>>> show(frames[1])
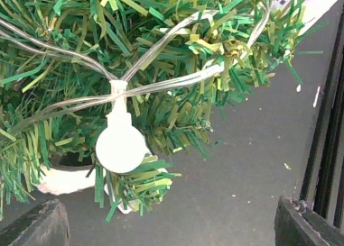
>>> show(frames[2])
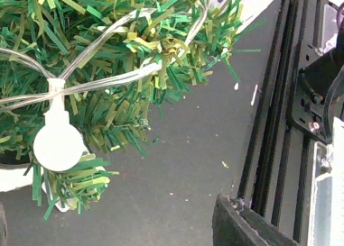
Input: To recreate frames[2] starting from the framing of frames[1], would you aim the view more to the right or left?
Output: right
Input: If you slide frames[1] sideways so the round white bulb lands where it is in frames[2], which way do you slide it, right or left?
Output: left
